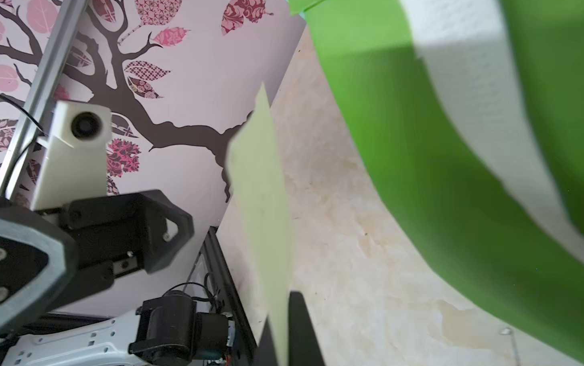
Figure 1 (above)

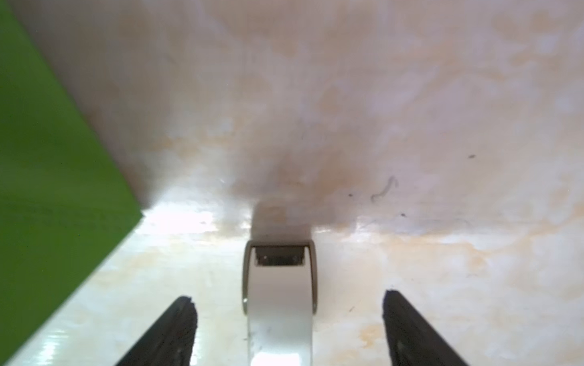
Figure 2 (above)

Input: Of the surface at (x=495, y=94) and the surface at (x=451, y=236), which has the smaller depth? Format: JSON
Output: {"value": "surface at (x=495, y=94)"}
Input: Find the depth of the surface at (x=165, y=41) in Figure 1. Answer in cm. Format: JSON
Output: {"value_cm": 58.5}
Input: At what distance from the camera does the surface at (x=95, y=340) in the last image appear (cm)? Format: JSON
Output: {"value_cm": 13.9}
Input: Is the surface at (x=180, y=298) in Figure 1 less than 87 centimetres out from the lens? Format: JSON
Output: {"value": true}
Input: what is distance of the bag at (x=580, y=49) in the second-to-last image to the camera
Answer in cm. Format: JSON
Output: {"value_cm": 6.2}
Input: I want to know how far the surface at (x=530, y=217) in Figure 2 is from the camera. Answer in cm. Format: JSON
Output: {"value_cm": 12.0}
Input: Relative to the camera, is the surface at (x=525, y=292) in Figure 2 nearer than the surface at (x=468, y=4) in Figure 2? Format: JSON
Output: {"value": false}
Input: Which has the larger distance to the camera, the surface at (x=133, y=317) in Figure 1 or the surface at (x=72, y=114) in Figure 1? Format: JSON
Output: {"value": "surface at (x=133, y=317) in Figure 1"}
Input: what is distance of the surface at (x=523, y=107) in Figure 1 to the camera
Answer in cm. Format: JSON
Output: {"value_cm": 7.9}
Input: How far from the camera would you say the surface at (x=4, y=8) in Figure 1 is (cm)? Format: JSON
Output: {"value_cm": 45.1}
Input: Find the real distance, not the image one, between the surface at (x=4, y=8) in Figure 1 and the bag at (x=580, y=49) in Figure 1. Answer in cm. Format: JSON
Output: {"value_cm": 74.8}
